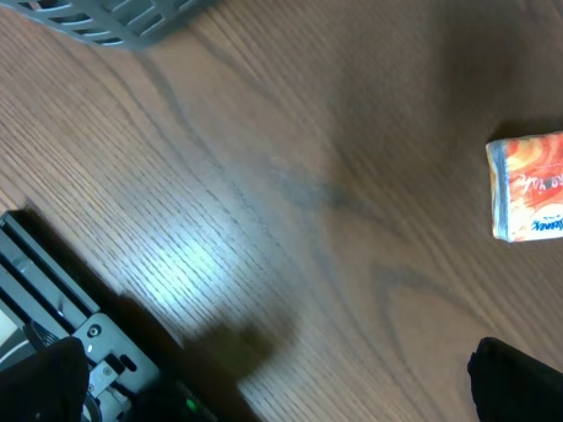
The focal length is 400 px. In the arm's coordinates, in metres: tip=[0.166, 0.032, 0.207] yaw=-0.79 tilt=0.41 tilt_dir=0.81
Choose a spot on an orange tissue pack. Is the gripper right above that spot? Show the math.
Orange tissue pack: at (532, 160)
Going straight down, the gripper lands at: (277, 250)
Offset right in the image ≈ 0.175 m
Offset up in the image ≈ 0.069 m
Image right, in the arm's axes = (cos(yaw), sin(yaw)) = (cos(-0.79), sin(-0.79)) = (0.704, -0.710)
Image up, in the arm's axes = (-sin(yaw), cos(yaw)) = (0.710, 0.704)
Move = offset right * image right + offset up * image up = 0.175 * (0.704, -0.710) + 0.069 * (0.710, 0.704) = (0.172, -0.076) m
New position = tip + move = (0.166, 0.032) + (0.172, -0.076) = (0.338, -0.044) m
Distance to move = sqrt(0.172^2 + (-0.076)^2) = 0.188 m
Lined up (within 0.02 m)? 0.188 >= 0.02, so no
